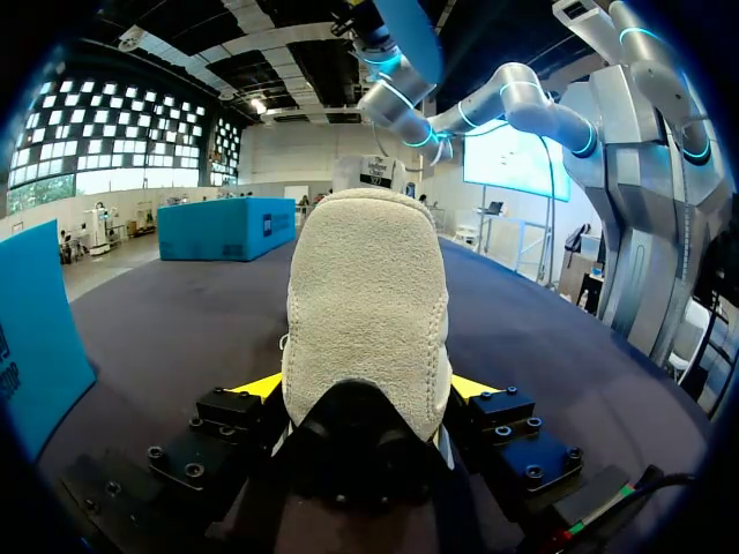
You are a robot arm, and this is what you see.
Prompt: From the camera's point of view, is the surface at (478,194) or the surface at (316,329) farther away?
Response: My answer is the surface at (478,194).

Prompt: Distance from the surface at (470,419) to the surface at (316,329) (metres)?
Response: Just about 0.066 metres.

Prompt: Which is more close to camera, the surface at (560,249) or the surface at (203,111)?
Response: I'd say the surface at (560,249).

Prompt: Which is further off, the surface at (366,184) or the surface at (470,419)?
Response: The surface at (366,184) is the farther one.

